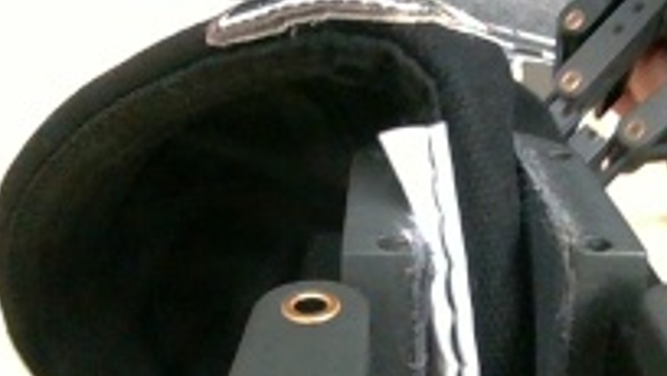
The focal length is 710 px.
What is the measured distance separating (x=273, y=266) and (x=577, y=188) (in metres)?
0.101

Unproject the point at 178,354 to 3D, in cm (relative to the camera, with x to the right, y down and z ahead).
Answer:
(-3.7, 4.0, 17.7)

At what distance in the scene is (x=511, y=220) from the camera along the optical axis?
8.9 cm

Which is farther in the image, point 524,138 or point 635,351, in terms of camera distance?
point 524,138

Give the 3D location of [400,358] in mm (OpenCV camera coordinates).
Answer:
(8, 19, 81)

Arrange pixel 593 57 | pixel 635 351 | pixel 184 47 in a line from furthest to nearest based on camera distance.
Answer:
pixel 593 57 > pixel 184 47 > pixel 635 351

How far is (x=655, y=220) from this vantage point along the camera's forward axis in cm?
37.1

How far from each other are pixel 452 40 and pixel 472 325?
0.037 metres

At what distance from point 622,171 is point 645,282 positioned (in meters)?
0.131

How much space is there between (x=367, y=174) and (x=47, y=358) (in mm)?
90

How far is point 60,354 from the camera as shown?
15.7 centimetres

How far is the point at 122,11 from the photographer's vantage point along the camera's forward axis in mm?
434

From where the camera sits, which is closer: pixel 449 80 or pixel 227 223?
pixel 449 80

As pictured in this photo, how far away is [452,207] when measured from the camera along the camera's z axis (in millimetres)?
87

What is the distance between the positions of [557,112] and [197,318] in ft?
0.374

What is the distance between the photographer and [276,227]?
175 mm

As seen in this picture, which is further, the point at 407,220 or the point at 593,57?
the point at 593,57

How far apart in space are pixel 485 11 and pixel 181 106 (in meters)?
1.380

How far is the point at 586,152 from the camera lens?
0.627ft

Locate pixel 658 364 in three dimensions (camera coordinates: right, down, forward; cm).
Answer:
(3.1, 1.7, 6.6)

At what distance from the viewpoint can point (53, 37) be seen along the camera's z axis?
1.365 ft

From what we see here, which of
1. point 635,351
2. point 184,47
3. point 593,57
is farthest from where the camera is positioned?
point 593,57

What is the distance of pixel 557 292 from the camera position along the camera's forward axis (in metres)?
0.080
